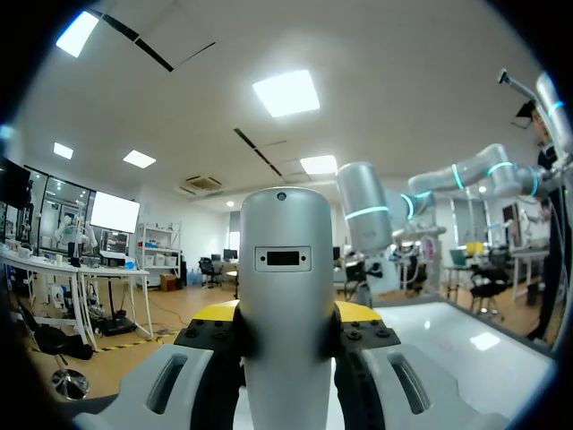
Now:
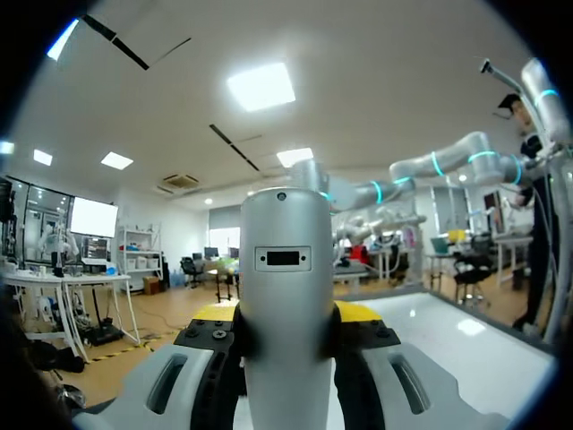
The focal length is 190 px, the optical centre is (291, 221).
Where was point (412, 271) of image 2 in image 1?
[429, 283]
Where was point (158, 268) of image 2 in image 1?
[176, 266]
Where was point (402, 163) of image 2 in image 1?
[423, 176]
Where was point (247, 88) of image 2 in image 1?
[272, 94]
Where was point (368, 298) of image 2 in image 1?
[382, 306]
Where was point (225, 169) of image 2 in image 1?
[248, 173]
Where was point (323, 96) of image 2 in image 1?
[347, 103]
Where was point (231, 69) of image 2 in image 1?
[254, 74]
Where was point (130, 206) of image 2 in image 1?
[151, 204]
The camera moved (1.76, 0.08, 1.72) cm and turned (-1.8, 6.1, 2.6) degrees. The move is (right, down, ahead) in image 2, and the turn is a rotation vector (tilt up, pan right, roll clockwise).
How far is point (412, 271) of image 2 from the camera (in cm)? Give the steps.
Match in image 1: (429, 283)
Lens distortion: too large to triangulate
Depth ≈ 192.4 cm
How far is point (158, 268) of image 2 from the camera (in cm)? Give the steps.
Match in image 1: (176, 266)
Lens distortion: too large to triangulate
Depth ≈ 382.5 cm
